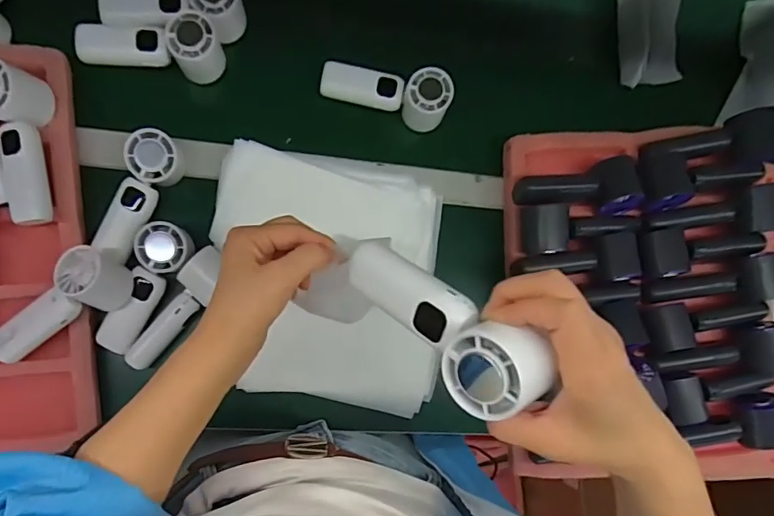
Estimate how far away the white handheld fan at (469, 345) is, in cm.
30.3
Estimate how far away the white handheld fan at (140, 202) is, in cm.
53.5
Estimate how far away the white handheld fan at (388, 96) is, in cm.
59.7
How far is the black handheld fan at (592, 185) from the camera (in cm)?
59.0
